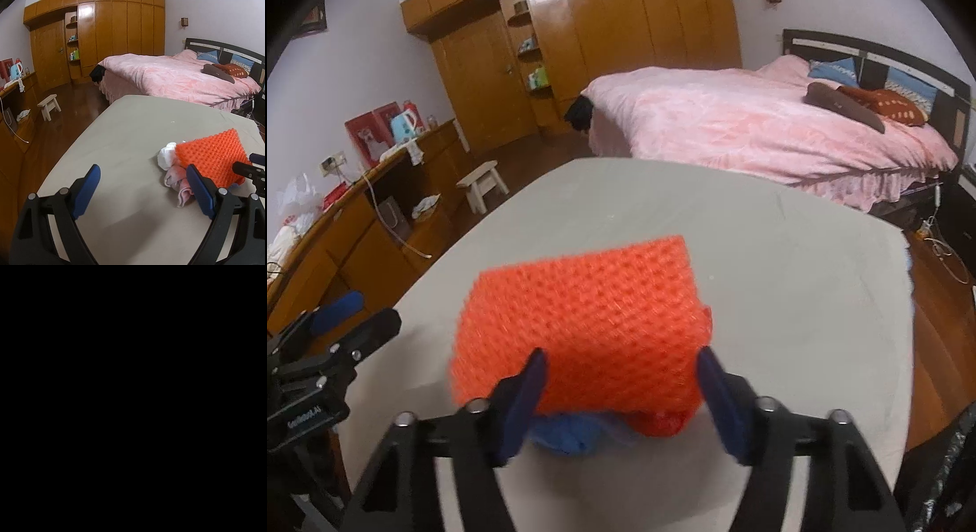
What's the range from the camera to the pink-covered bed located at column 173, row 77? Write numbers in words.
Sixty-three centimetres
The white tissue wad located at column 166, row 156 is how far from the camera? Write numbers in words.
Twenty centimetres
Roughly how far is the pink tissue wad located at column 176, row 179 from the small stool located at column 49, row 106 in the actual scene? Write numbers in words.
One hundred seventy-nine centimetres
What's the camera's distance to pixel column 142, row 174? Write numbers in words.
Twenty-two centimetres
How distant is the pink-covered bed located at column 173, row 77 from pixel column 177, row 63? Write numbers in words.
Eighty-nine centimetres
Give me the direct distance from pixel column 195, row 69 to pixel column 129, row 39. Write numbers in words.
Two hundred thirty-two centimetres
Tell me the distance from the viewpoint to the pink tissue wad located at column 176, row 179. Write numbers in words.
Seventeen centimetres
does the small stool located at column 49, row 106 sit closer to the lens than pixel column 131, row 218 does
(yes/no)
No
